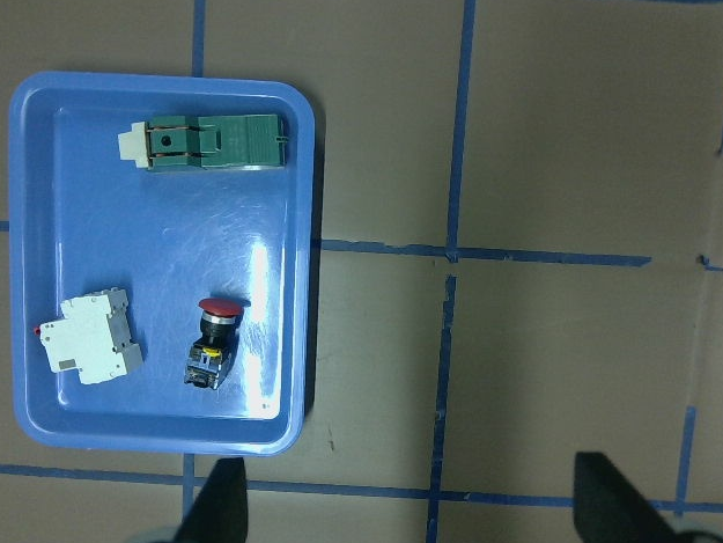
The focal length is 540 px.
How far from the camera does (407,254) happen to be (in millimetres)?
498

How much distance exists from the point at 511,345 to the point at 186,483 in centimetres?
34.1

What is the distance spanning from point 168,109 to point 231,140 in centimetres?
7.3

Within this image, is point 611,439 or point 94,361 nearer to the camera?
point 94,361

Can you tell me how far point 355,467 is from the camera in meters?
0.519

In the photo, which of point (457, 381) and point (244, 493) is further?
point (457, 381)

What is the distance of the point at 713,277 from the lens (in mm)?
497

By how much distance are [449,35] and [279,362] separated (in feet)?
1.105

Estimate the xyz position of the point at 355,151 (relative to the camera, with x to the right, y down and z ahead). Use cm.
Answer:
(-0.5, -11.0, 48.9)

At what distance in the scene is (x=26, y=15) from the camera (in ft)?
1.576

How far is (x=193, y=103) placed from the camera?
470 millimetres

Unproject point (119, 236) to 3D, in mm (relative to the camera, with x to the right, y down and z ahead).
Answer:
(-224, -32, 498)

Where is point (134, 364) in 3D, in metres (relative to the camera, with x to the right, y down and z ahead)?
(-0.208, 0.085, 0.493)

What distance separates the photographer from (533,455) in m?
0.516

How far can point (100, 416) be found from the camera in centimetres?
51.2

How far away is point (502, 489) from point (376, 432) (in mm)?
135

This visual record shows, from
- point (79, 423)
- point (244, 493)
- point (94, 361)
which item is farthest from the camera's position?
point (79, 423)

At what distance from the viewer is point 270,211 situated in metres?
0.494

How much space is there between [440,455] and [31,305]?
0.403 m

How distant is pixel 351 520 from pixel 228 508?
44.0 cm

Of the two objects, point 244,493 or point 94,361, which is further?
point 94,361

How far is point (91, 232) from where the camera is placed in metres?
0.497

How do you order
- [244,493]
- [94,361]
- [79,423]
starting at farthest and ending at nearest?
1. [79,423]
2. [94,361]
3. [244,493]
